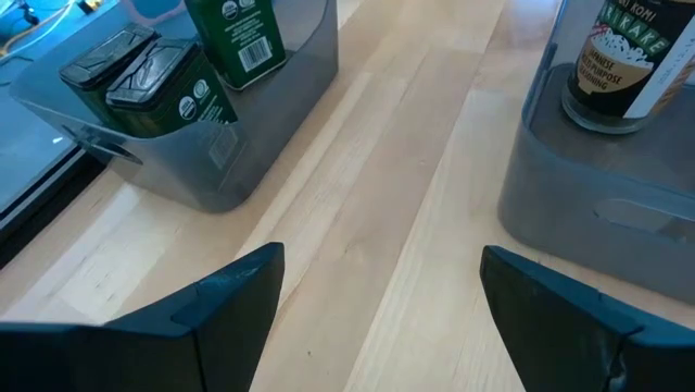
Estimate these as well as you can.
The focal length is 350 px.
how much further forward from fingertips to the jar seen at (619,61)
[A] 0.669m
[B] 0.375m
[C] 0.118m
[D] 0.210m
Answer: C
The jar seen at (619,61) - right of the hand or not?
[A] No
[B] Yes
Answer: B
